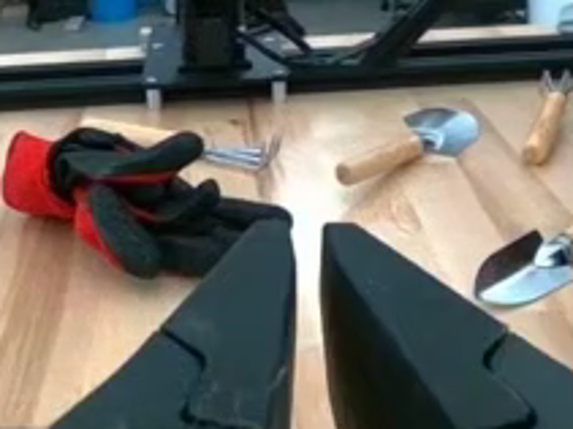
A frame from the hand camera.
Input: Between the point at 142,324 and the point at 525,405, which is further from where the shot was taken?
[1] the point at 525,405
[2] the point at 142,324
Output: [2] the point at 142,324
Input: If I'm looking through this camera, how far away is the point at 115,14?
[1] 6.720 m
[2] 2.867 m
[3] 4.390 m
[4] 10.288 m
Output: [3] 4.390 m
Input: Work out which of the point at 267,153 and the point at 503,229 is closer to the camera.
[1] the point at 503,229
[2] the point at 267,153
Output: [1] the point at 503,229
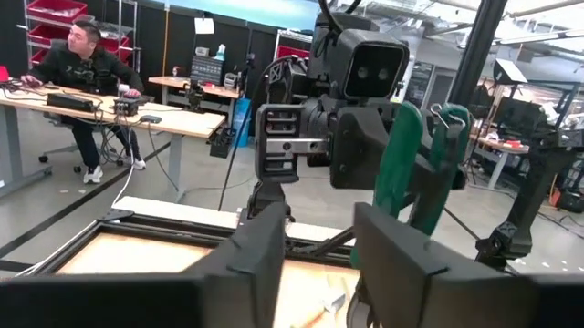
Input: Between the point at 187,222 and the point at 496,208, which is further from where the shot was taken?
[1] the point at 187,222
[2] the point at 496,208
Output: [2] the point at 496,208
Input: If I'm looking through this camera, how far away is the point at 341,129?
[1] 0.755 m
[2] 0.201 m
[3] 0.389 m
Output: [2] 0.201 m
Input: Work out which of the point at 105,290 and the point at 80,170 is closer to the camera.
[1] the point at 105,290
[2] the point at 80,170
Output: [1] the point at 105,290
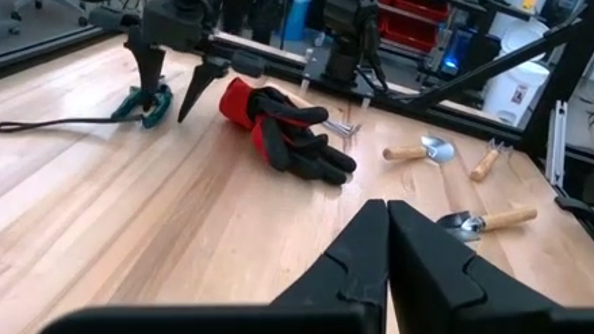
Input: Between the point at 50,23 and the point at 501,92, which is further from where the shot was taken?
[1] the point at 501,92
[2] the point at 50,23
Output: [1] the point at 501,92
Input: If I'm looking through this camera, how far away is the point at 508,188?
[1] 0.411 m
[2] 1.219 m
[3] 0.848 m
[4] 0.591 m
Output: [4] 0.591 m
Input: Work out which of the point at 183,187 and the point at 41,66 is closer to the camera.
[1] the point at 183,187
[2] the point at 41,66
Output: [1] the point at 183,187
